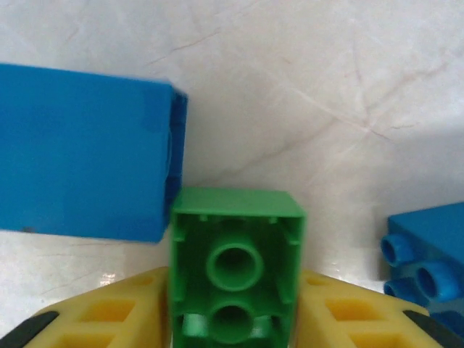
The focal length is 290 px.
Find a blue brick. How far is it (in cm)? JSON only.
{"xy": [92, 143], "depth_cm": 5.4}
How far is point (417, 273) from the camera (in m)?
0.074
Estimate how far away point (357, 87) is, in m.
0.082
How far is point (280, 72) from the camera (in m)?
0.081
